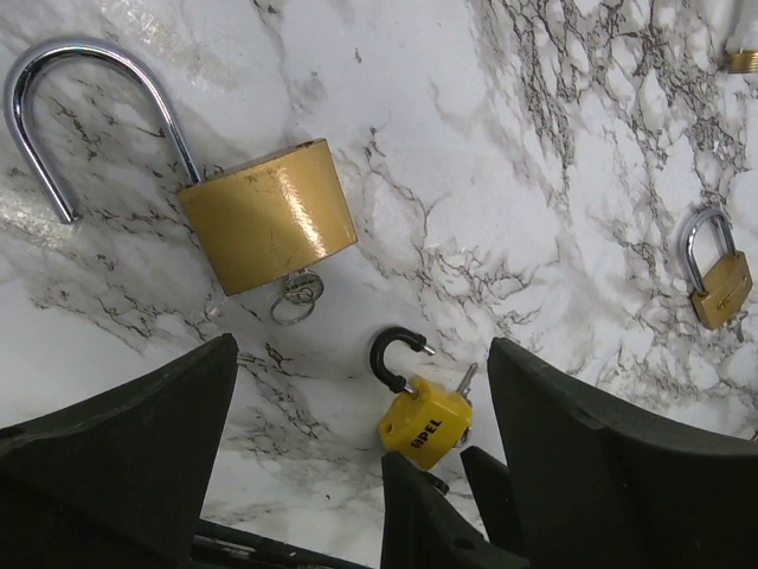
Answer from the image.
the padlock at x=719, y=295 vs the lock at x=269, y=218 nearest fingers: lock
